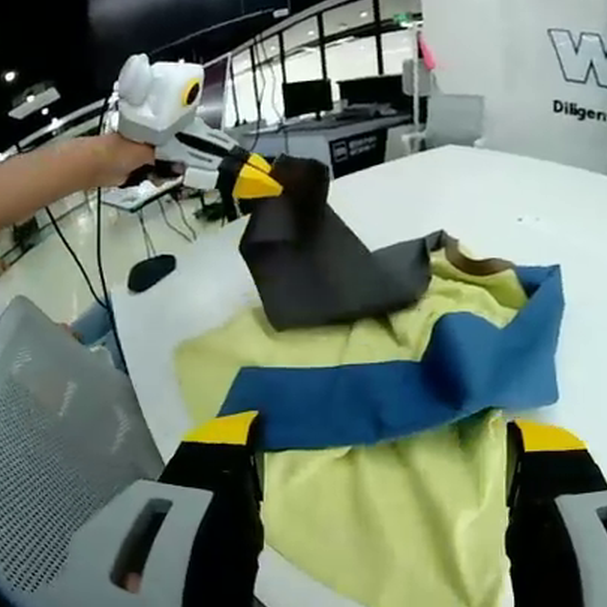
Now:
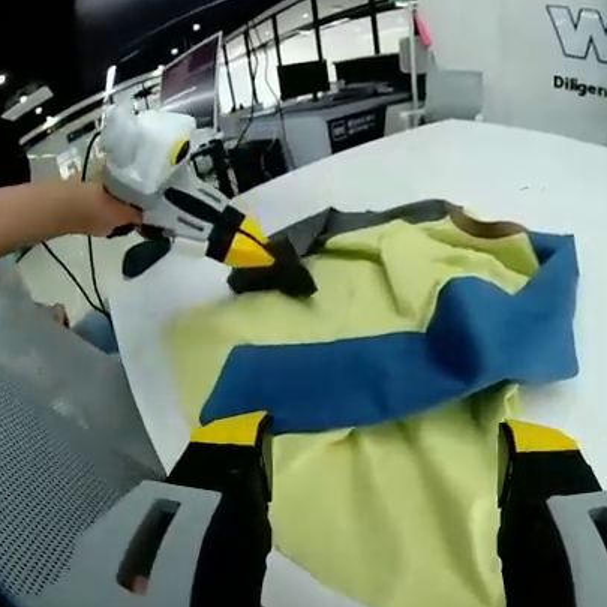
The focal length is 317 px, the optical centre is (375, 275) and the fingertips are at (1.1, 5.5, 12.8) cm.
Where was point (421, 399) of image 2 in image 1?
[414, 422]
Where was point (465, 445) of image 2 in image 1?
[453, 464]
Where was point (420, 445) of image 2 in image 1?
[412, 464]
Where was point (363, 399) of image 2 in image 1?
[360, 420]
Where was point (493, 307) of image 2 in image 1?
[482, 340]
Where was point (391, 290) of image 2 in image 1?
[390, 321]
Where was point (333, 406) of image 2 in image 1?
[333, 426]
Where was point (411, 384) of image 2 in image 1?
[405, 408]
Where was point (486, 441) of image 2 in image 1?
[473, 460]
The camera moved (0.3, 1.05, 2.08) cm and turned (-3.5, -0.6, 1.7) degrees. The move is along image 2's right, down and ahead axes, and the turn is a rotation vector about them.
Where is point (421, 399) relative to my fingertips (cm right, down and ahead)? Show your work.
Same point in image 1: (414, 422)
Lens distortion: too large to triangulate
Depth by eye ≈ 17.4 cm
Right of the camera ≈ 2.7 cm
Down from the camera ≈ 7.3 cm
From the fingertips = (right, down, depth) − fingertips = (2.7, 7.3, 17.4) − (1.1, 5.5, 12.8) = (1.6, 1.8, 4.6) cm
Would closing now pinch that exact spot? no
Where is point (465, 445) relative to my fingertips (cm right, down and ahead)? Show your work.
Same point in image 1: (453, 464)
Lens distortion: too large to triangulate
Depth by eye ≈ 16.6 cm
Right of the camera ≈ 5.4 cm
Down from the camera ≈ 10.3 cm
From the fingertips = (right, down, depth) − fingertips = (5.4, 10.3, 16.6) − (1.1, 5.5, 12.8) = (4.3, 4.8, 3.8) cm
Would closing now pinch that exact spot? no
